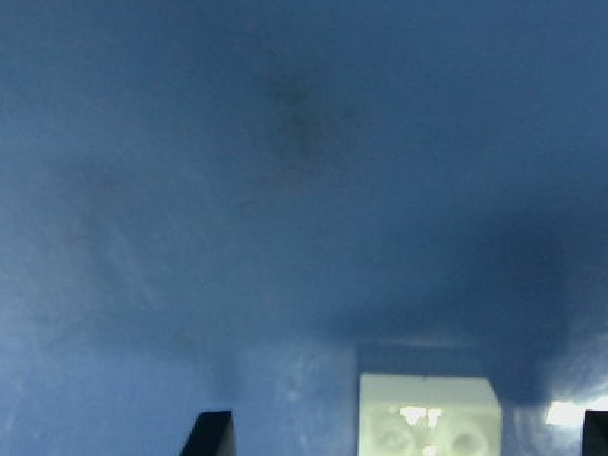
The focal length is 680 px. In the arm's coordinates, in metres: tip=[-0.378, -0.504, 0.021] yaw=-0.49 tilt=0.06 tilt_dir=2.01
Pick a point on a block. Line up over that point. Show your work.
Block: at (429, 428)
Spot straight below the gripper: (411, 420)
Gap right in the image ≈ 0.005 m
Gap up in the image ≈ -0.002 m
Image right, in the arm's axes = (cos(yaw), sin(yaw)) = (cos(-0.49), sin(-0.49)) = (0.882, -0.471)
Image up, in the arm's axes = (-sin(yaw), cos(yaw)) = (0.471, 0.882)
Move = gap right * image right + gap up * image up = 0.005 * (0.882, -0.471) + (-0.002) * (0.471, 0.882) = (0.003, -0.004) m
Target = tip + move = (-0.378, -0.504) + (0.003, -0.004) = (-0.375, -0.508) m
Length of the move = sqrt(0.003^2 + (-0.004)^2) = 0.005 m
Lined up before moving (within 0.02 m)? 0.005 < 0.02, so yes
